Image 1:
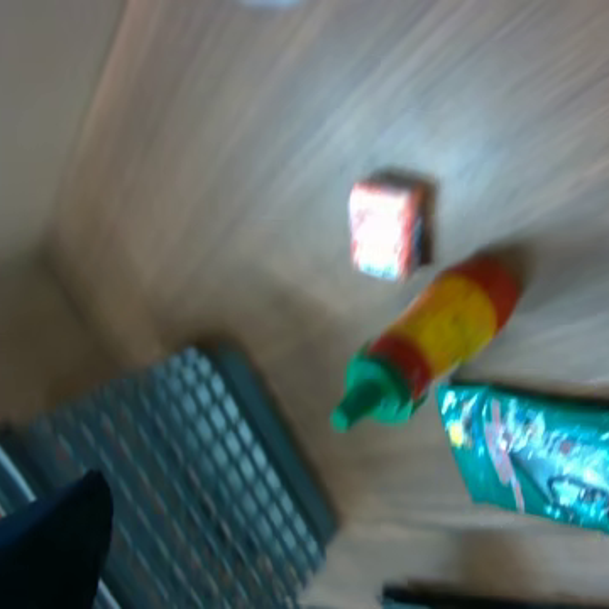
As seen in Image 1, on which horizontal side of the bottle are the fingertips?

left

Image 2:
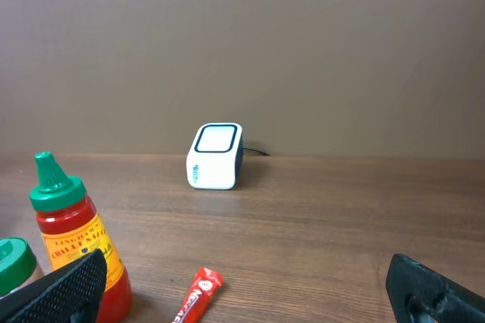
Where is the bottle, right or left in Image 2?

left

